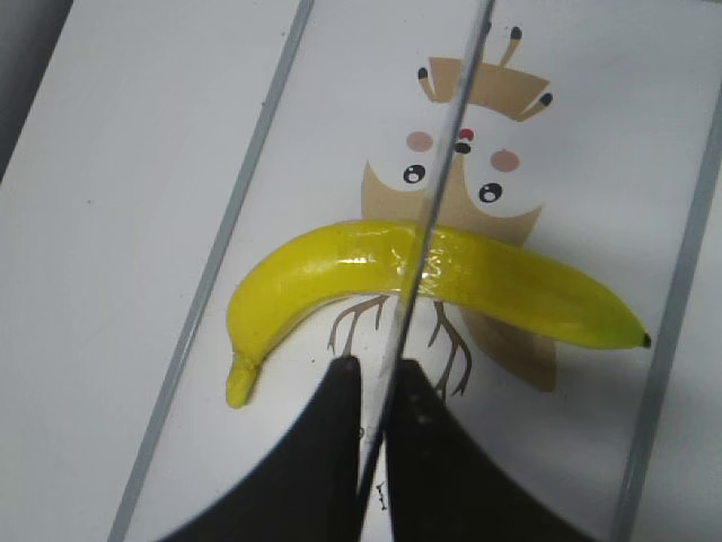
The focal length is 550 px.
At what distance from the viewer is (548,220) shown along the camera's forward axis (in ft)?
0.830

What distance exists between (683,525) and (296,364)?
18.0cm

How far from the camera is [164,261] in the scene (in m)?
0.294

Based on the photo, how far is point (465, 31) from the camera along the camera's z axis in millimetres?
272

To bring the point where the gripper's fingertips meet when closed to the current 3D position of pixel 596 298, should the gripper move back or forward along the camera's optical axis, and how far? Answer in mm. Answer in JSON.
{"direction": "forward", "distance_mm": 103}

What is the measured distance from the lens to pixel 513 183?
0.846 ft

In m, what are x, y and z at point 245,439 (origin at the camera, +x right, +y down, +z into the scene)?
(-0.058, 0.089, 0.270)

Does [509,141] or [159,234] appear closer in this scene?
[509,141]

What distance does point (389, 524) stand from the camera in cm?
25.2

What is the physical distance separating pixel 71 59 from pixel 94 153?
59 mm

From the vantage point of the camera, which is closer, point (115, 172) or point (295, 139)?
point (295, 139)

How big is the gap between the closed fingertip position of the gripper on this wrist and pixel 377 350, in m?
0.142

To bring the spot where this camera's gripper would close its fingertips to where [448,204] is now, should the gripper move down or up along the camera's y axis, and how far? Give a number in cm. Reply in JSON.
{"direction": "up", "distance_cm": 5.6}

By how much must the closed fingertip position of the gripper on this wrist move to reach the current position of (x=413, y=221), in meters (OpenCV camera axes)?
(0.020, -0.047, 0.124)

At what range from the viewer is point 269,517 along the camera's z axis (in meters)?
0.065

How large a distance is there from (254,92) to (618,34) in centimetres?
18.0

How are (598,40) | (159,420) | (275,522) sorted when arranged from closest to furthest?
(275,522)
(598,40)
(159,420)

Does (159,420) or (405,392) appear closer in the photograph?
(405,392)

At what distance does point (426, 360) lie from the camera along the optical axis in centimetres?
25.6

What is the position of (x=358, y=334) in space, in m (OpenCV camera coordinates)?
(-0.003, 0.038, 0.264)

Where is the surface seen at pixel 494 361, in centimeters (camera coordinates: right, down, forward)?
(5.9, 4.8, 25.0)

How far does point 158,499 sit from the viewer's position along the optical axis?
0.905ft

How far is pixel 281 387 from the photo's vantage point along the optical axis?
26.9 cm

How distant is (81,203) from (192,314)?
92 mm

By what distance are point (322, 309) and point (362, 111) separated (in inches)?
3.97

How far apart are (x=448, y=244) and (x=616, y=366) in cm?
9.0

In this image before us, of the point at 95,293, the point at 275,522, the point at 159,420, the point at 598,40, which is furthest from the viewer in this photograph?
the point at 95,293
